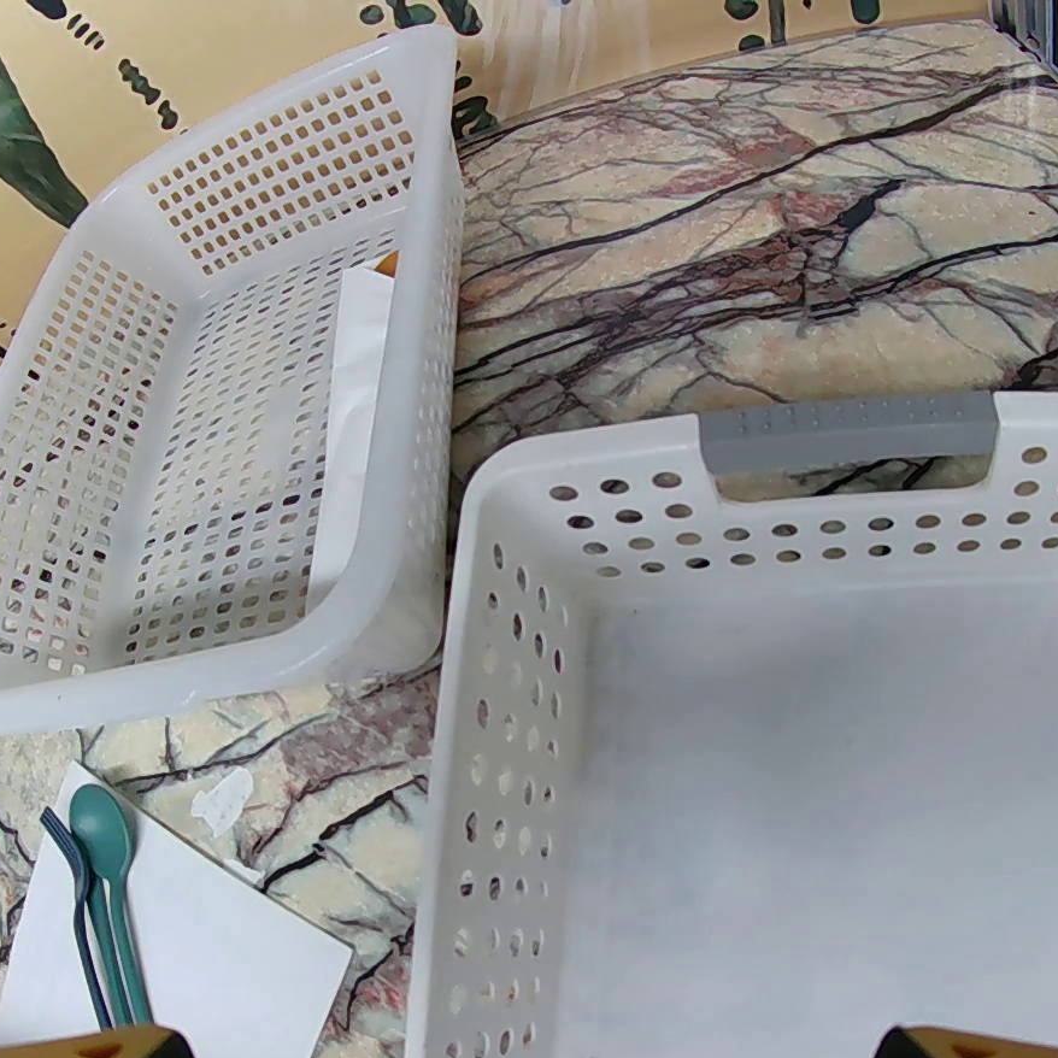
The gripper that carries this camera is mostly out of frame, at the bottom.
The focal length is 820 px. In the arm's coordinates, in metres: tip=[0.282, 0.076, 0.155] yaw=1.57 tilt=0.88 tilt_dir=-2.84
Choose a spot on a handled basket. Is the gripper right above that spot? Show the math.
Handled basket: pixel (852, 423)
Spot straight below the gripper: (724, 949)
Offset right in the picture: about 0.052 m
Offset up in the picture: about 0.125 m
Picture right, in the arm's axes = (cos(yaw), sin(yaw)) = (cos(1.57), sin(1.57)) = (0.001, 1.000)
Picture up, in the arm's axes = (-sin(yaw), cos(yaw)) = (-1.000, 0.001)
Move = offset right * picture right + offset up * picture up = 0.052 * (0.001, 1.000) + 0.125 * (-1.000, 0.001) = (-0.125, 0.052) m
New position = tip + move = (0.282, 0.076) + (-0.125, 0.052) = (0.157, 0.128) m
Length of the move = sqrt((-0.125)^2 + 0.052^2) = 0.135 m
Lined up (within 0.02 m)? 0.135 >= 0.02, so no
